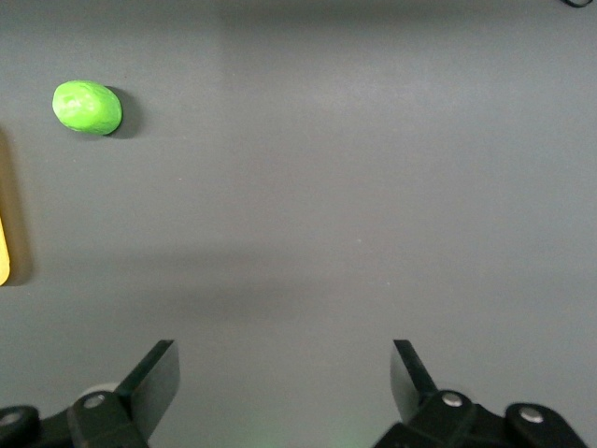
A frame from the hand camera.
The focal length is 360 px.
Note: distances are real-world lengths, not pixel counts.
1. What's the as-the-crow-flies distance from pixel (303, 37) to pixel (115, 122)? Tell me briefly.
The Euclidean distance from pixel (303, 37) to pixel (115, 122) measures 0.294m.
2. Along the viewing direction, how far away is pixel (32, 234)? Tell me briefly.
The distance between the lens and pixel (32, 234) is 0.578m.
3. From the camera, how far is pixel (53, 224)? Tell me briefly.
Along the camera's viewing axis, pixel (53, 224) is 0.574m out.
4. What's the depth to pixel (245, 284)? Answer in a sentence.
From where the picture was taken, pixel (245, 284) is about 0.590m away.
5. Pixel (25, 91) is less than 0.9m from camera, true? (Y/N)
Y
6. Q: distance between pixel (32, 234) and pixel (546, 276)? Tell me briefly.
The distance separating pixel (32, 234) and pixel (546, 276) is roughly 0.832m.
